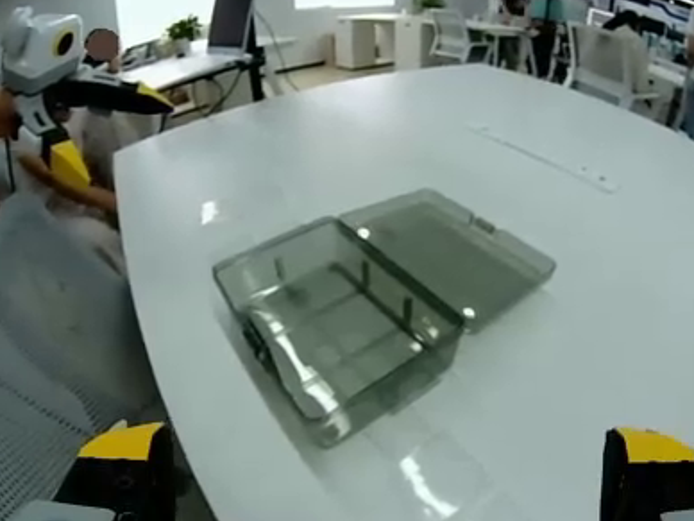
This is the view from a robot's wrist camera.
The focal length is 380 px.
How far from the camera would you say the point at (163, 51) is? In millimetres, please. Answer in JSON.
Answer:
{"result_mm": 2636}
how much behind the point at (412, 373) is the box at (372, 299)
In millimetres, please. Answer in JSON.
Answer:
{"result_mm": 94}
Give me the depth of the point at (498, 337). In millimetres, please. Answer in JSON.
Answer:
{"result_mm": 271}
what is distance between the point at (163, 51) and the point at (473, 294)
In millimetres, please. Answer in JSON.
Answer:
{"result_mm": 3445}
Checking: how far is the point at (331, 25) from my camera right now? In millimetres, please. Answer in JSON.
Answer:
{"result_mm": 4514}
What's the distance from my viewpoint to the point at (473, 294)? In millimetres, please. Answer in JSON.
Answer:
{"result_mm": 268}
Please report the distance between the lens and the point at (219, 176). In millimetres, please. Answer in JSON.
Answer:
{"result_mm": 532}
